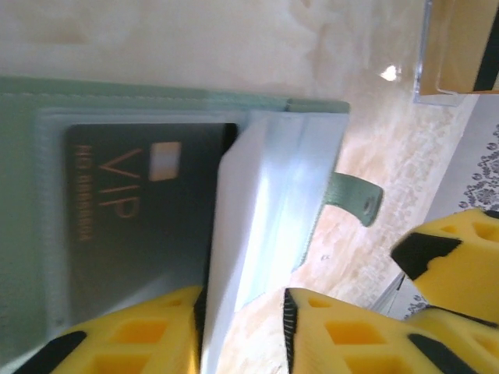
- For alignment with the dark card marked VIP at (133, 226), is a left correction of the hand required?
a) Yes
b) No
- a
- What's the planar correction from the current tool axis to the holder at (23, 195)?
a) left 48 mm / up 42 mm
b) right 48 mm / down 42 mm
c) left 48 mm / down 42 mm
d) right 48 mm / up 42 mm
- a
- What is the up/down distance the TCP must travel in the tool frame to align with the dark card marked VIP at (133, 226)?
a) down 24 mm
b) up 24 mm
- b
